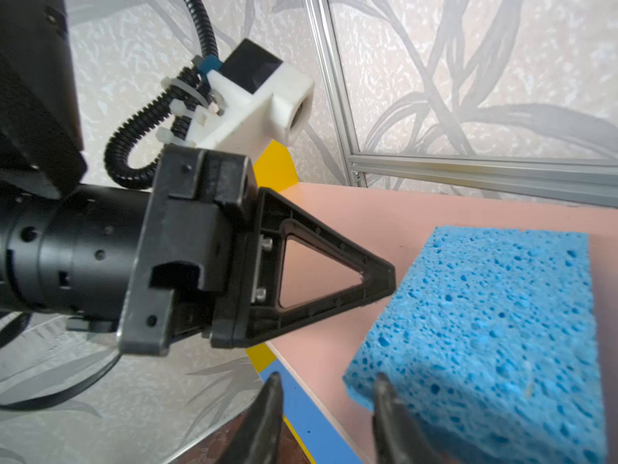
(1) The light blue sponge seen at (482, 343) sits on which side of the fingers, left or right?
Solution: right
